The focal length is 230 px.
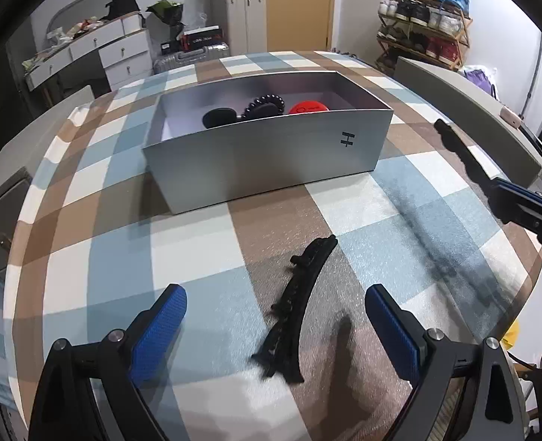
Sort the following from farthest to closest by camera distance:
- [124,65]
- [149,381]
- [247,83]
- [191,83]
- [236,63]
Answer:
[124,65], [236,63], [191,83], [247,83], [149,381]

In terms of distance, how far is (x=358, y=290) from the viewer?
0.428 feet

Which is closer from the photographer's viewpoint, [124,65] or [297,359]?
[297,359]

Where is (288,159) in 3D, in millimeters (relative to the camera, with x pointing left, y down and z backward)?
(-12, -43, -159)

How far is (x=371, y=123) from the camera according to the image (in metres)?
0.150

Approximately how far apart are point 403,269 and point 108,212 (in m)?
0.245

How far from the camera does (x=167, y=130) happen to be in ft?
0.623

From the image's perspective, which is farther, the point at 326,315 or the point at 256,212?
the point at 256,212

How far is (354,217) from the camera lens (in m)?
0.164

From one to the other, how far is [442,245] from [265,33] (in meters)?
1.747

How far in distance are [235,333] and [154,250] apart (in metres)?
0.082

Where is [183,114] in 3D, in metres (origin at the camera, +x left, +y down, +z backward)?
(0.084, -0.102, -0.194)

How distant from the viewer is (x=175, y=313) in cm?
10.0

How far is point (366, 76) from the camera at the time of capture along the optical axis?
37.6 cm

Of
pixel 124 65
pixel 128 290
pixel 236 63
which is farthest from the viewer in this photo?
pixel 124 65

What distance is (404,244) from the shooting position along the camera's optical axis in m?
0.149

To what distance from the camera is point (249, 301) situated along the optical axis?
12.9cm

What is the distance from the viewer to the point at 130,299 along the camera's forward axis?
12.7cm

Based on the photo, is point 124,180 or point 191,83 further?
point 191,83

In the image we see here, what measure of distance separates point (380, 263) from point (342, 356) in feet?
0.219

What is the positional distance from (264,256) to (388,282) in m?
0.084

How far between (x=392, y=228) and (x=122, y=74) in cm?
174.5

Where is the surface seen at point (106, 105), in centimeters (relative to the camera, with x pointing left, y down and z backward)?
(34.5, -24.2, -34.7)
